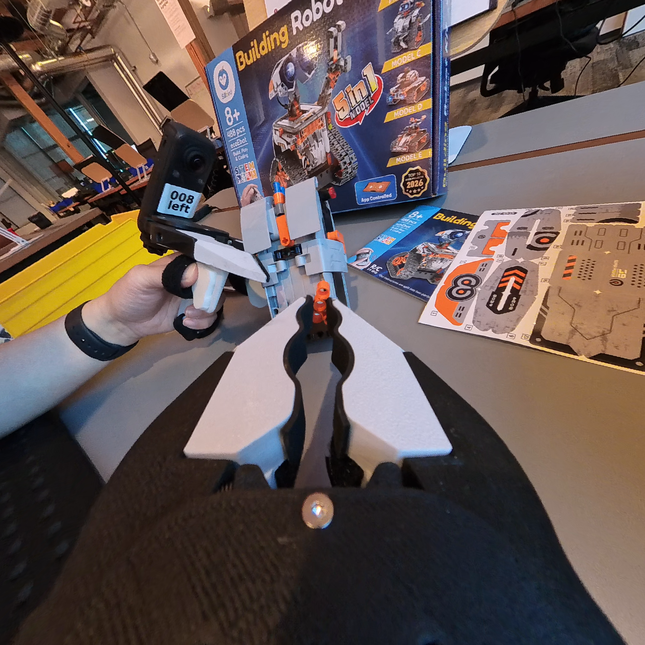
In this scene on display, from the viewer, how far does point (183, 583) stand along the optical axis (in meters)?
0.042

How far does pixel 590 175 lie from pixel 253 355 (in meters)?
0.361

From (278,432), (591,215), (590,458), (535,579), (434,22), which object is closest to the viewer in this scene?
(535,579)

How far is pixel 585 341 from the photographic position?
0.522 feet

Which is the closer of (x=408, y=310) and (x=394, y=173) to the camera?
(x=408, y=310)

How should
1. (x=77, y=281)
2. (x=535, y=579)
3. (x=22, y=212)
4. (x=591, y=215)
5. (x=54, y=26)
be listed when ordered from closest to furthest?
(x=535, y=579) < (x=591, y=215) < (x=77, y=281) < (x=54, y=26) < (x=22, y=212)

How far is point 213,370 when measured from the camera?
0.088 meters

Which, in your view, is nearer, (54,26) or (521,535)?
(521,535)

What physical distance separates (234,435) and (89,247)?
56.6 centimetres

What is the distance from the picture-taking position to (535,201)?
10.46 inches

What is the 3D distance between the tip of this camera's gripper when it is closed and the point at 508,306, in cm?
14.1

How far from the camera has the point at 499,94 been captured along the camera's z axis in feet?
8.982

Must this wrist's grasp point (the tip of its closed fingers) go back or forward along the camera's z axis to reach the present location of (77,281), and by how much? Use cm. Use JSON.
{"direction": "forward", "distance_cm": 30.5}

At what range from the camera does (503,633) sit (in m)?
0.038

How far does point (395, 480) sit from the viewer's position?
5.8cm

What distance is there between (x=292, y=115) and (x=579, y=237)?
0.339m

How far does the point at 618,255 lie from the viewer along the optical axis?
0.189 meters

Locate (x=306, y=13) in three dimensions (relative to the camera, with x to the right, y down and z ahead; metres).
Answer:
(-0.017, -0.335, 0.293)

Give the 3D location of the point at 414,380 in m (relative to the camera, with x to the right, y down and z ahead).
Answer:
(0.028, 0.018, 0.083)

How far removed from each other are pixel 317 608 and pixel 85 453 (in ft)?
1.046

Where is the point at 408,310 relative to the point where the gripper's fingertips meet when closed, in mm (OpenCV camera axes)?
(74, 3, 76)

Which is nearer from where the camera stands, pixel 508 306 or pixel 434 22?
pixel 508 306

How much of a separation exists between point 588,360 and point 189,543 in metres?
0.203

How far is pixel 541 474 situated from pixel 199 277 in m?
0.249

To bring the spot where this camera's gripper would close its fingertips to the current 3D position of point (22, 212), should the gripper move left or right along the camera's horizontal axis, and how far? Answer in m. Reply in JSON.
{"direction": "left", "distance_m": 5.409}

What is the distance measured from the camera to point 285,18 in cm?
30.7

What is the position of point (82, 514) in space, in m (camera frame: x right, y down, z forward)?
(-0.166, 0.132, 0.187)
